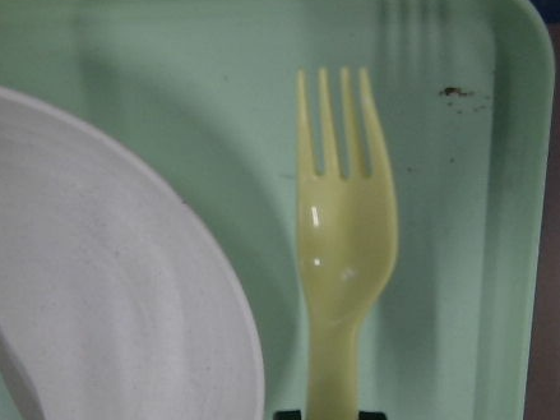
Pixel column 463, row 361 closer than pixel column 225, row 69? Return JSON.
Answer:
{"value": false}
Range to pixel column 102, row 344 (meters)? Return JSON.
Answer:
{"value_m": 0.211}
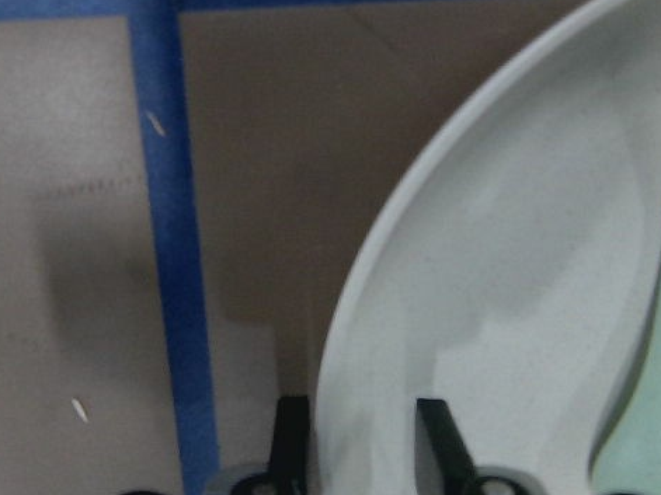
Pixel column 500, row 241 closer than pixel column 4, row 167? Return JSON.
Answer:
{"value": false}
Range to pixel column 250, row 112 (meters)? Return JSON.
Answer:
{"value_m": 0.147}
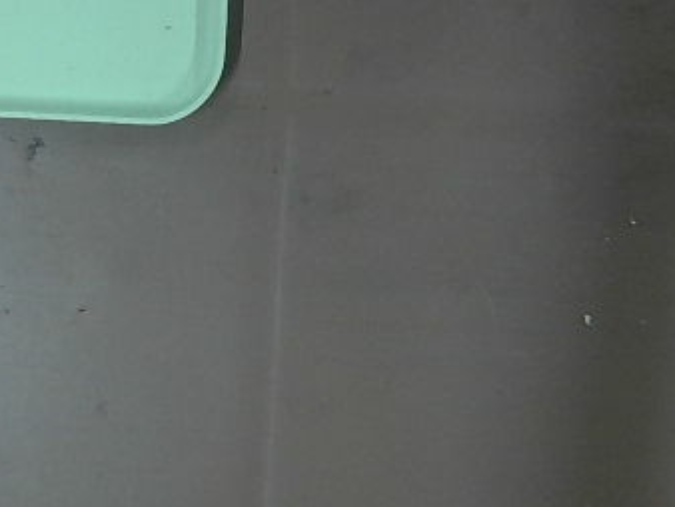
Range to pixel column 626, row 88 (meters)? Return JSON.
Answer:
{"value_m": 0.459}
